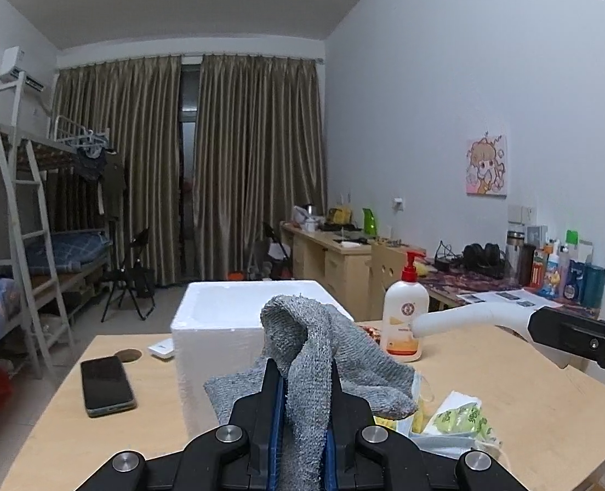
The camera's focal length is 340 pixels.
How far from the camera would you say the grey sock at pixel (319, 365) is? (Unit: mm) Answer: About 105 mm.
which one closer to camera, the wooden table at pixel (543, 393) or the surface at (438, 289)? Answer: The wooden table at pixel (543, 393) is closest.
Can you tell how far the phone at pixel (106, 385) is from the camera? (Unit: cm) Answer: It's roughly 41.5 cm from the lens.
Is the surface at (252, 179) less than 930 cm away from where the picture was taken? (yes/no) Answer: Yes.
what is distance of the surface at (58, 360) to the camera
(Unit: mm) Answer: Its depth is about 1761 mm.
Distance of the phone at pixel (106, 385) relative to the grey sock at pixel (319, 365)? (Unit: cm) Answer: Roughly 46.4 cm.
